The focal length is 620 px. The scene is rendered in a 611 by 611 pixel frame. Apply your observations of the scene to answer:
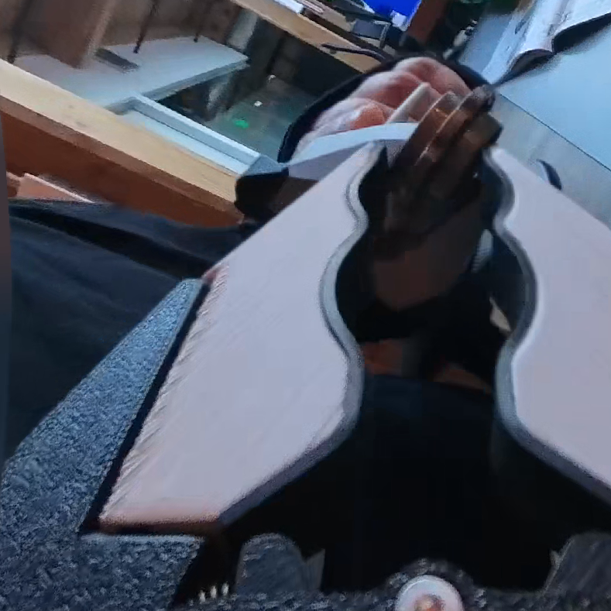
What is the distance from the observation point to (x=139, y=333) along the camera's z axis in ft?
0.303

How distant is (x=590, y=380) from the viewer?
0.244 feet

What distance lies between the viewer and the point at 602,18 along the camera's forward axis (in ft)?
1.149

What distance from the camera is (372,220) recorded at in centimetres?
12.6

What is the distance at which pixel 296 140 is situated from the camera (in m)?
0.317

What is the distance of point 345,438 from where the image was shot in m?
0.074

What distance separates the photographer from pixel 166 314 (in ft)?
0.310
